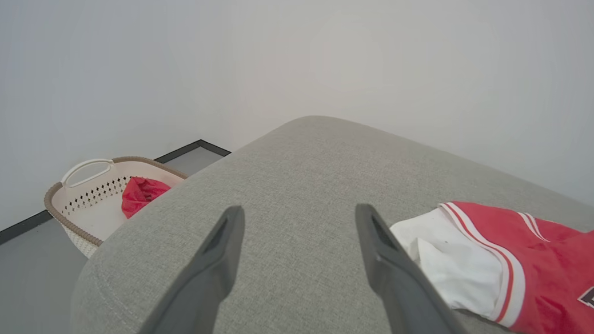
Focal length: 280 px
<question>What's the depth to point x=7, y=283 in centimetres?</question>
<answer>58.0 cm or so.</answer>
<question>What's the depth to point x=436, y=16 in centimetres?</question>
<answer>61.6 cm or so.</answer>
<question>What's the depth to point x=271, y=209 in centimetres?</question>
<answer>30.6 cm or so.</answer>
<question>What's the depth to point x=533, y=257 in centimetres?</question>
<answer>23.1 cm or so.</answer>
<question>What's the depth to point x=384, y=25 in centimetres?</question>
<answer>67.2 cm or so.</answer>
